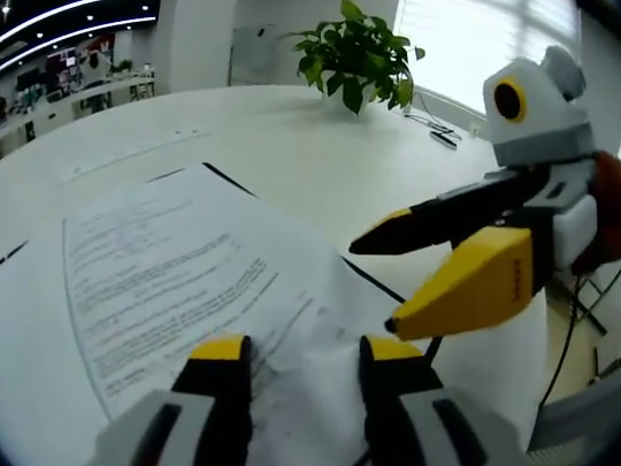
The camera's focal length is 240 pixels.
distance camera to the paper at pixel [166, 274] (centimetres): 14.2
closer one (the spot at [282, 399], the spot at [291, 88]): spot at [282, 399]
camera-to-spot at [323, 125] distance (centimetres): 51.2
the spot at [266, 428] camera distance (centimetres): 8.5
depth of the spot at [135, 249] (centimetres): 15.1
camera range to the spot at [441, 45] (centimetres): 141.2
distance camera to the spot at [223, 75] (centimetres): 232.6
